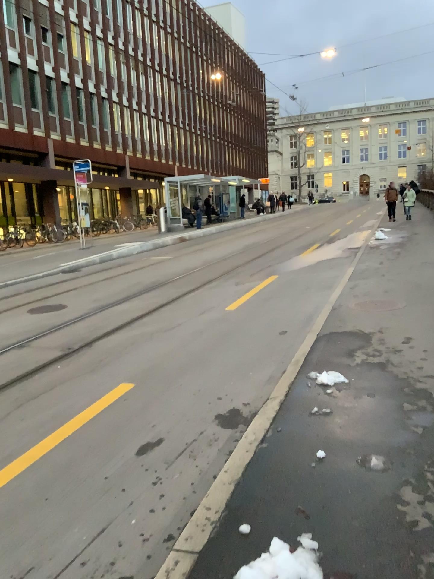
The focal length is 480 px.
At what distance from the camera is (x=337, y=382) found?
386cm

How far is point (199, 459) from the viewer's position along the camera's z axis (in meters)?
3.07

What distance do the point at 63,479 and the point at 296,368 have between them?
215cm

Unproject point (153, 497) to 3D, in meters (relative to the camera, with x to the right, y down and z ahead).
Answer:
(-0.35, 1.20, 2.71)

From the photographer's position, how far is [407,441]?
2.85m

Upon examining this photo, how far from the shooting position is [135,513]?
2590 mm

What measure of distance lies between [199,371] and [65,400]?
126cm

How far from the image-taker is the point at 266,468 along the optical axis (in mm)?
2750

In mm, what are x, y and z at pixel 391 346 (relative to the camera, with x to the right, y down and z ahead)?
(1687, 606, 4645)

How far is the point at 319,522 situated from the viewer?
2242mm

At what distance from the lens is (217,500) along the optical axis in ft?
8.27

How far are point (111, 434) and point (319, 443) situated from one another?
1517mm

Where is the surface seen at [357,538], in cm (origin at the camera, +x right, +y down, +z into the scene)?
(62, 112, 212)

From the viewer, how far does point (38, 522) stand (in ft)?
8.49

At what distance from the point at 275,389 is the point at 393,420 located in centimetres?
104

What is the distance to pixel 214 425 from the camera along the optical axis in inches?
139
